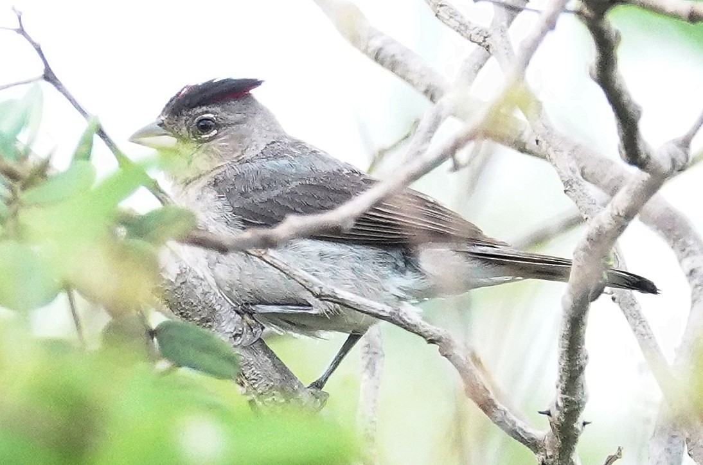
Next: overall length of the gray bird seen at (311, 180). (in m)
0.133
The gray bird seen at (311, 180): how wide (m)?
0.043
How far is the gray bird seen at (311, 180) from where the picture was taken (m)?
0.336
